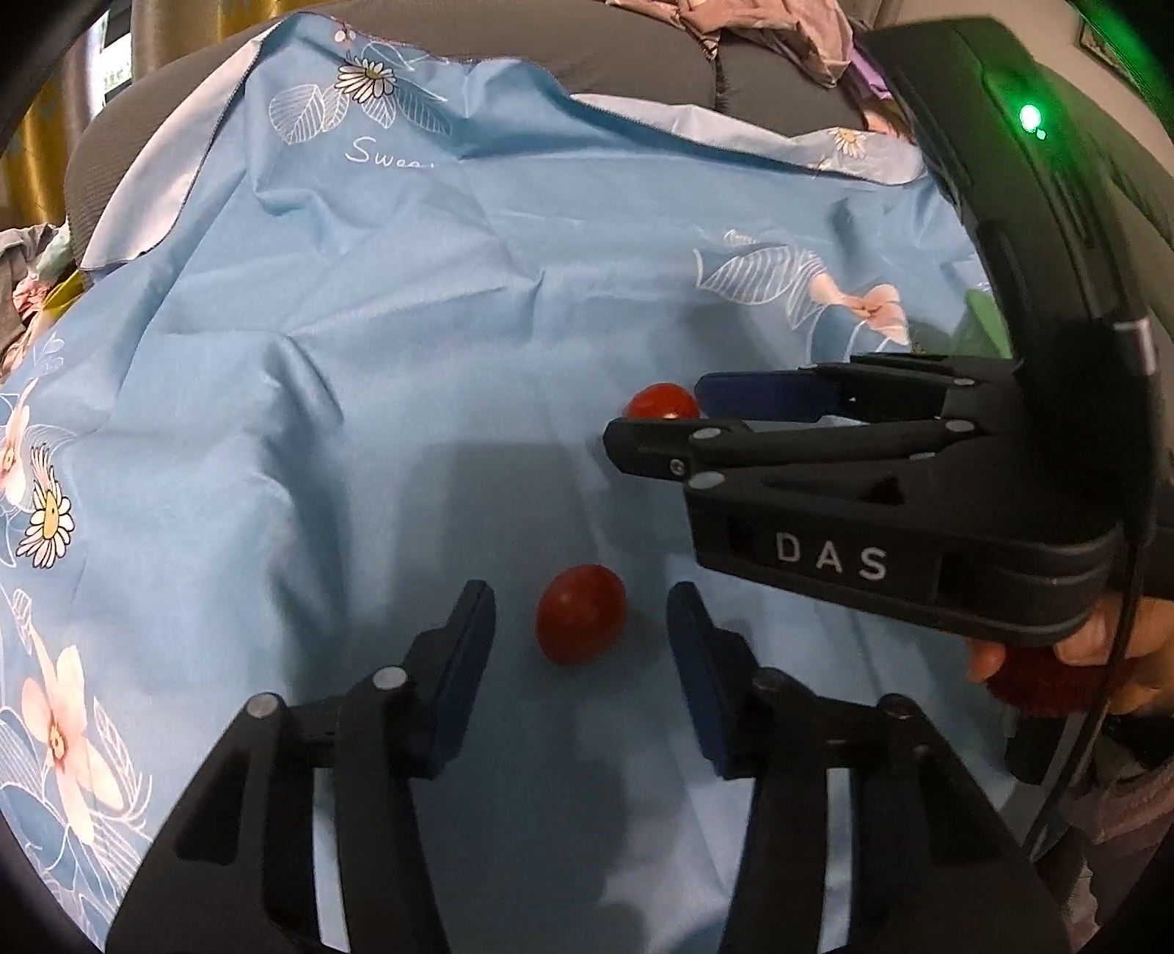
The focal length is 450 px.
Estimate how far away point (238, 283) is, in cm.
19.1
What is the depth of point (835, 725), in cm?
6.4
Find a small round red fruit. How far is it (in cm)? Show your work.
Position in the image: (580, 617)
Edges: (536, 614), (626, 614)
Span in the image = 626 - 536 = 90 px
Physical span: about 2.5 cm
Depth = focal length * physical span / span in the image = 450 * 2.5 / 90 = 12.5 cm
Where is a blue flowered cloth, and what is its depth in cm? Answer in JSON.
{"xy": [385, 306], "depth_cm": 15.7}
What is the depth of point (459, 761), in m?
0.106
